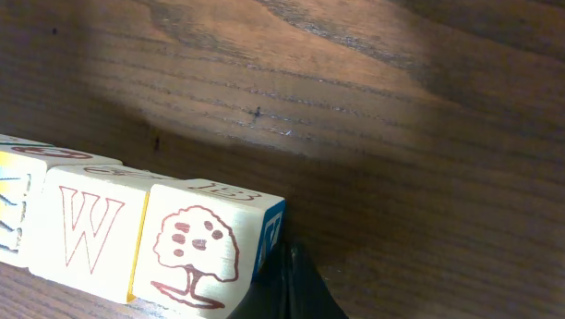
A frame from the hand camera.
Between the tree at column 196, row 255 and the point at column 344, row 174, the lens is nearest to the tree at column 196, row 255.
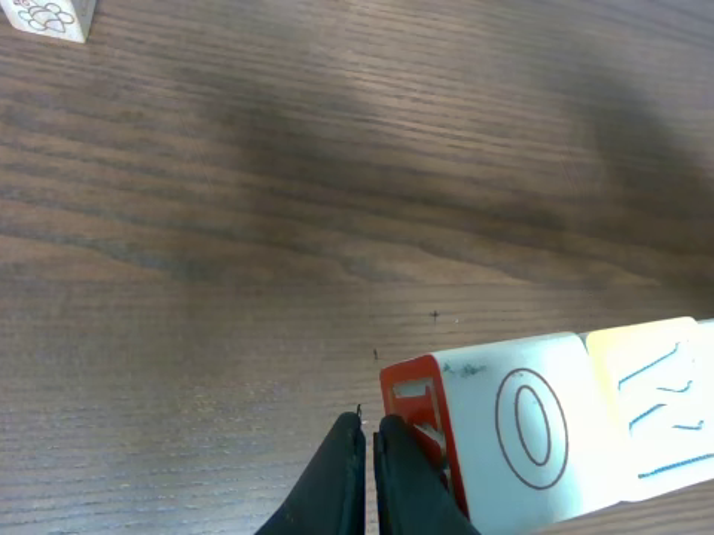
Between the point at column 143, row 248 and the yellow block at column 659, row 401, the lens is nearest to the yellow block at column 659, row 401.
